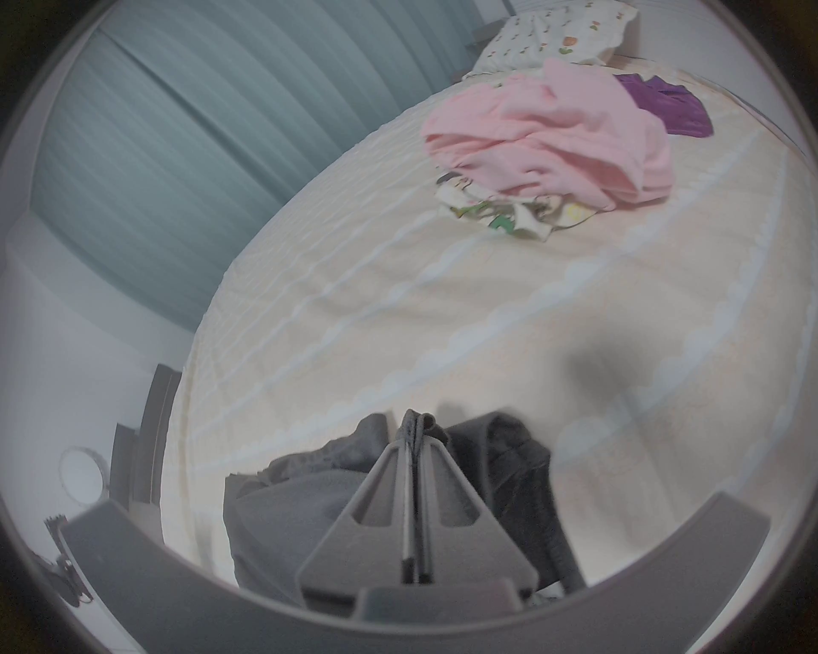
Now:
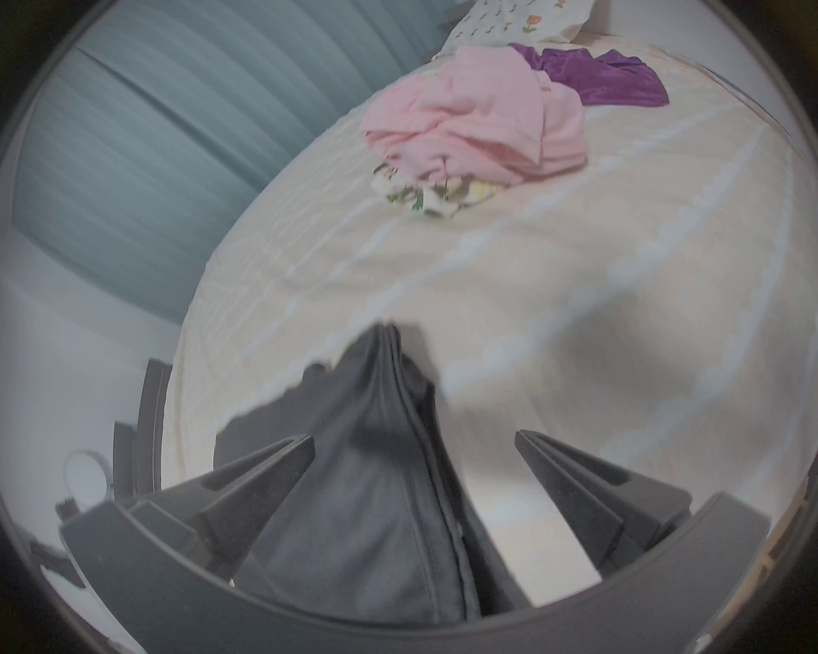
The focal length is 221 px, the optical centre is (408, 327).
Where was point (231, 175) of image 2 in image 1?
[255, 186]
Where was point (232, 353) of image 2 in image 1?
[252, 376]
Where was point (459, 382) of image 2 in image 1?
[581, 446]
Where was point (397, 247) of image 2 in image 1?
[479, 271]
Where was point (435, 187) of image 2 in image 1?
[531, 203]
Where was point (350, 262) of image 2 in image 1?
[413, 284]
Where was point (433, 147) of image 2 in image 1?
[529, 159]
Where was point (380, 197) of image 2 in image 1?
[444, 211]
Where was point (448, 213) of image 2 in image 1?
[544, 235]
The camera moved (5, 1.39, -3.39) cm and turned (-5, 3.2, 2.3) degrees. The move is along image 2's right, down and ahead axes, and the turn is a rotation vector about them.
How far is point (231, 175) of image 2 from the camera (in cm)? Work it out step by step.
Same point in image 1: (255, 186)
Lens distortion: too large to triangulate
Depth ≈ 93.2 cm
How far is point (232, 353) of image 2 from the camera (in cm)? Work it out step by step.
Same point in image 1: (252, 376)
Lens distortion: too large to triangulate
Depth ≈ 29.8 cm
